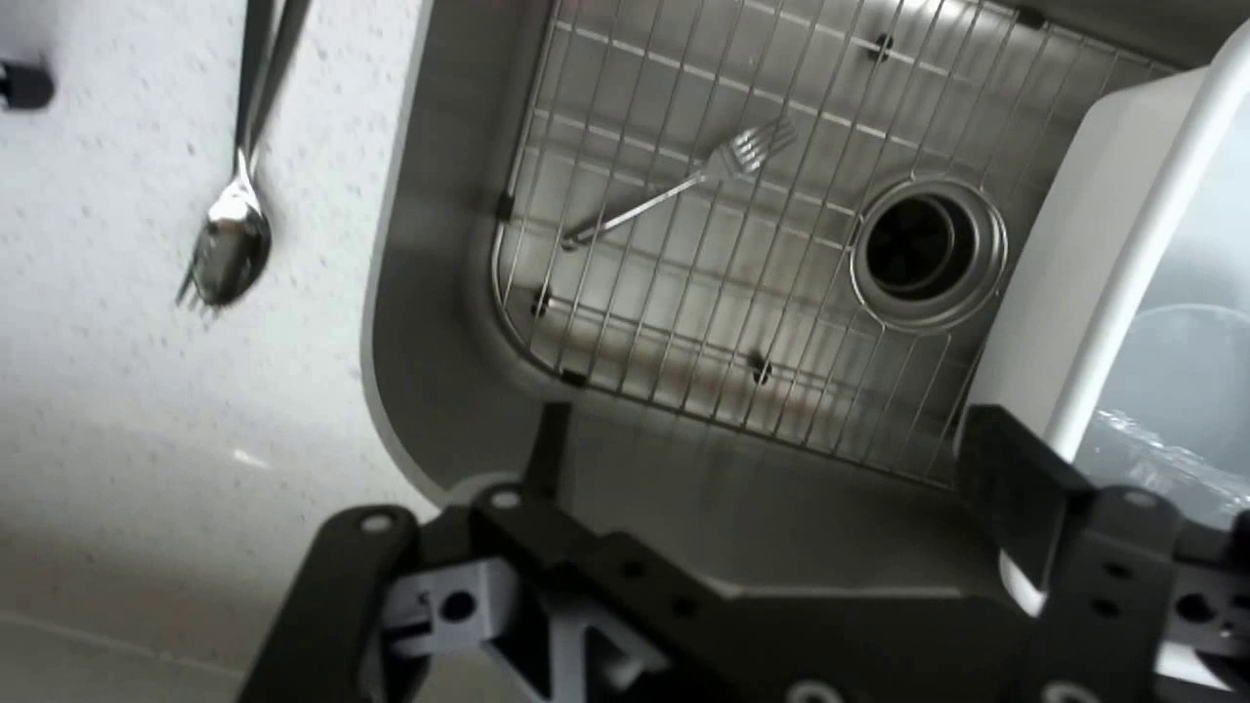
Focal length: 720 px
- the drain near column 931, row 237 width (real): 11.9 centimetres
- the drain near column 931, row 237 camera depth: 58.1 centimetres
